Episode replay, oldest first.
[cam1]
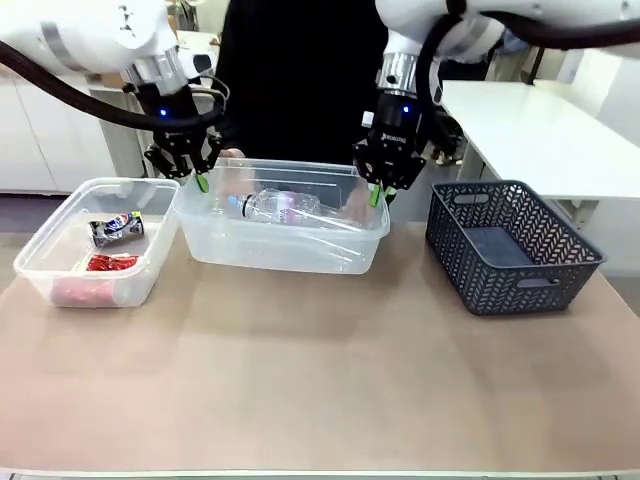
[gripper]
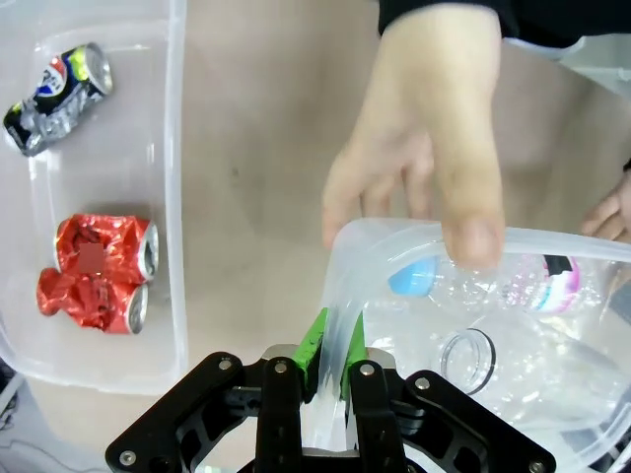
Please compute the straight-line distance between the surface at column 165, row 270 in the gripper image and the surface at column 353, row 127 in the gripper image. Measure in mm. 227 millimetres
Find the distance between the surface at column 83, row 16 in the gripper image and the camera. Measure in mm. 238 millimetres
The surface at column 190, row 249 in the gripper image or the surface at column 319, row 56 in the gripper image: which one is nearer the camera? the surface at column 319, row 56 in the gripper image
